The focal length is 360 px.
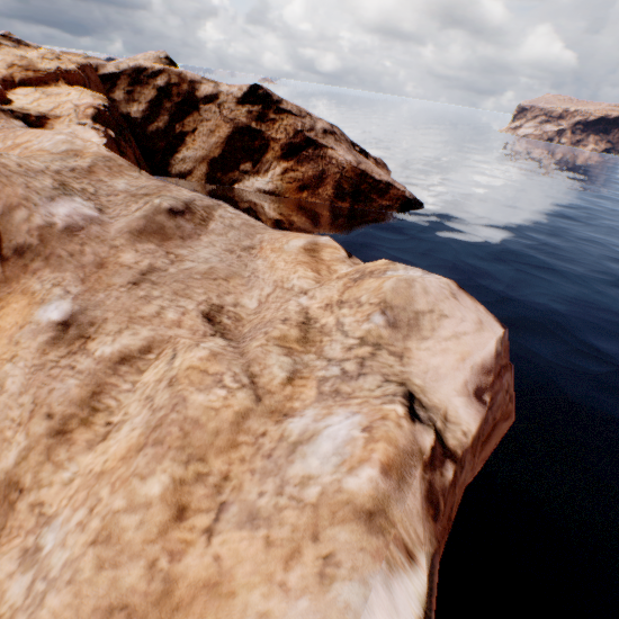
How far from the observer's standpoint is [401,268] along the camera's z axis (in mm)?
8726

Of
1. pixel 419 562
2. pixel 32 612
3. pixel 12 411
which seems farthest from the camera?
pixel 12 411

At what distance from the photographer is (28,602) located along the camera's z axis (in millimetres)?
4298

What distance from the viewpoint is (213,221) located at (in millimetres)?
10864

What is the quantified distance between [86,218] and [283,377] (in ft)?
23.0

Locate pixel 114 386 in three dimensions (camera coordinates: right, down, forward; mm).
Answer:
(-3727, 1461, 6746)

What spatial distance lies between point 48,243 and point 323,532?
8.80 metres

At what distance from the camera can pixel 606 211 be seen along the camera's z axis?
175 ft

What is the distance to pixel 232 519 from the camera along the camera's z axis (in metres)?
4.58

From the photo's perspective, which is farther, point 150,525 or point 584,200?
point 584,200

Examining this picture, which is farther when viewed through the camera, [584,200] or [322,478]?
[584,200]

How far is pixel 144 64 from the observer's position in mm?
36085

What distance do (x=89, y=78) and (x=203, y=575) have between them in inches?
1681

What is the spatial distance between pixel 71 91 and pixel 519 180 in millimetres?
66697

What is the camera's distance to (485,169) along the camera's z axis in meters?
69.2

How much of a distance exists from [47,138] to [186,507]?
1387 cm

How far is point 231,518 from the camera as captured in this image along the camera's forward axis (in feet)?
15.1

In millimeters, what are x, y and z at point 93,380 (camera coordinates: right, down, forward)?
(-4154, 1368, 6799)

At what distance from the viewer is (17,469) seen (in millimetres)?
5738

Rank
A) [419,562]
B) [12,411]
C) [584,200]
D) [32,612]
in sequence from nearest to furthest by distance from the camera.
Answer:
1. [419,562]
2. [32,612]
3. [12,411]
4. [584,200]

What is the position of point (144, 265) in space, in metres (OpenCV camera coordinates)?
(-4.20, -1.13, 8.97)

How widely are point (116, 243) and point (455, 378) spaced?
8.51 meters

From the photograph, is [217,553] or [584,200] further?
[584,200]
